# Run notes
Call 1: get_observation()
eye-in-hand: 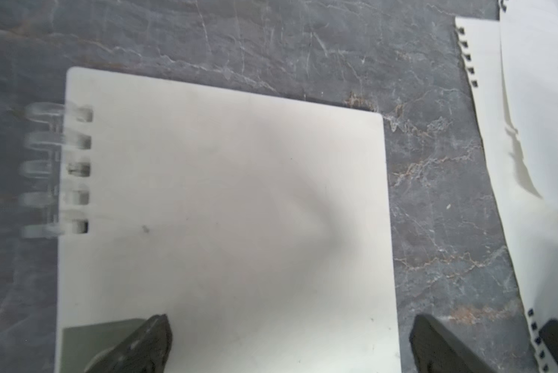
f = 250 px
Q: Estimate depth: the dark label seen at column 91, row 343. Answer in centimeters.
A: 9.3
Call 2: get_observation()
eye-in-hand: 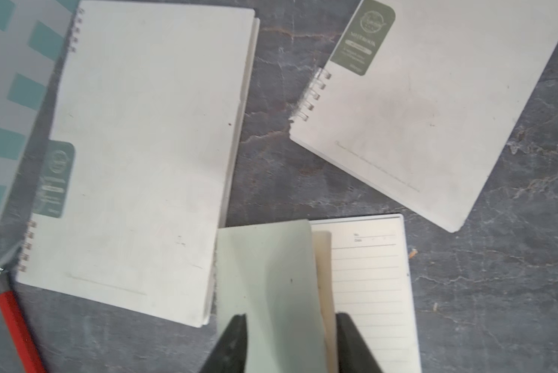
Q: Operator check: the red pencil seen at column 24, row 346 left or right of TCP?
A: left
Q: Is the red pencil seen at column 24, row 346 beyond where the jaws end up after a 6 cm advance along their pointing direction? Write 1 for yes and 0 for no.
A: 1
